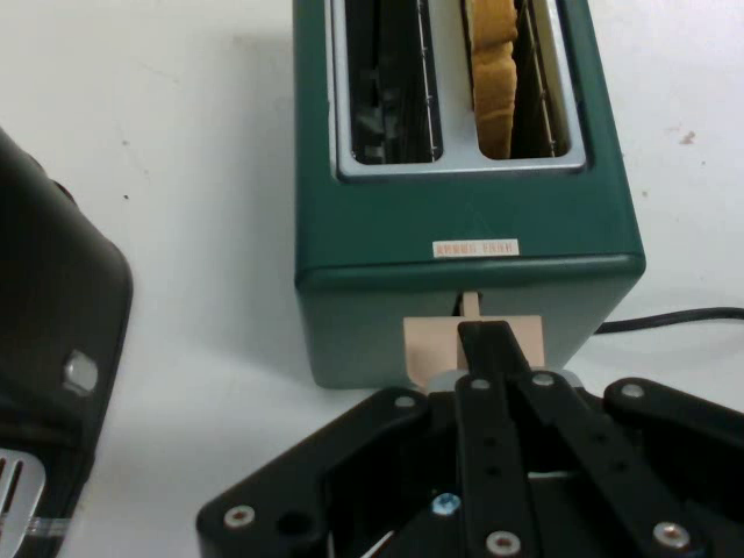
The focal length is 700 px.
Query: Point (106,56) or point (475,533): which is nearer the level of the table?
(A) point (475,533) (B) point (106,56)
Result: B
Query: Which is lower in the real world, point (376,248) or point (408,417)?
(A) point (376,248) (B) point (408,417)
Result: A
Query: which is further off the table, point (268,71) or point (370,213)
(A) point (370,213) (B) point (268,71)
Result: A
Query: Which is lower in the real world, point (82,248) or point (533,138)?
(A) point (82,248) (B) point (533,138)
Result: A
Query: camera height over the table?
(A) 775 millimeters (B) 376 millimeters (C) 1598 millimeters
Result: B
